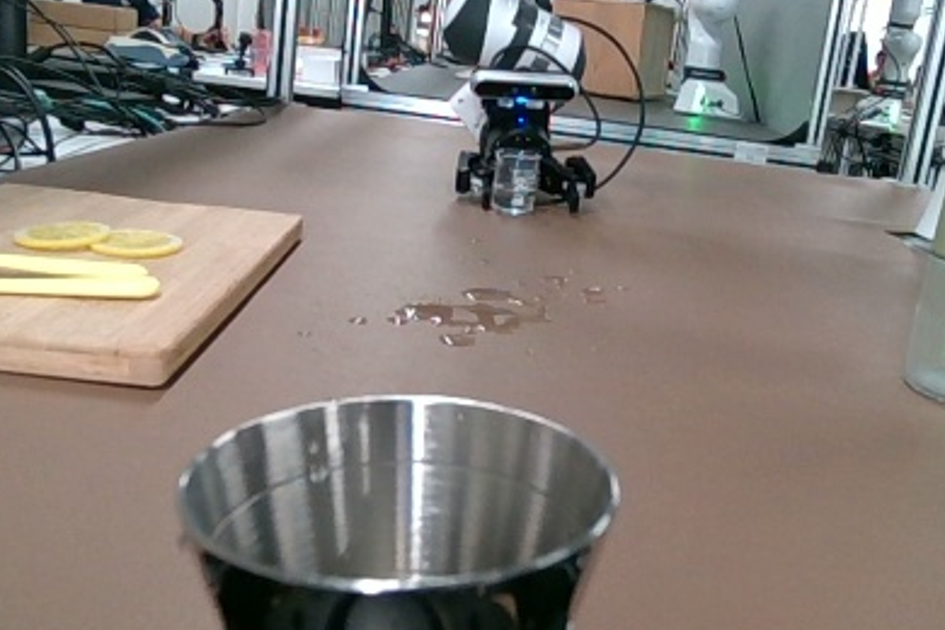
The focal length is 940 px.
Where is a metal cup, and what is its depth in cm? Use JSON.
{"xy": [391, 543], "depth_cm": 13.4}
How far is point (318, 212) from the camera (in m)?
0.86
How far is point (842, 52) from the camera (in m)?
2.40
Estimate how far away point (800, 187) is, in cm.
149.9
